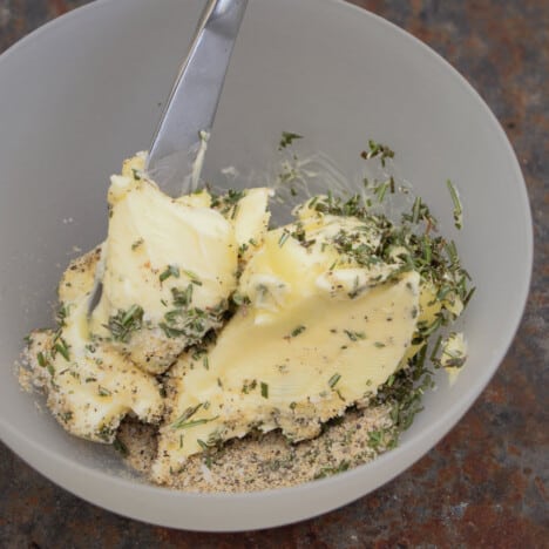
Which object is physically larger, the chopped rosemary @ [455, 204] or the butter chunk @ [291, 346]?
the butter chunk

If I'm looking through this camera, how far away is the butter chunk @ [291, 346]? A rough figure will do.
26 cm

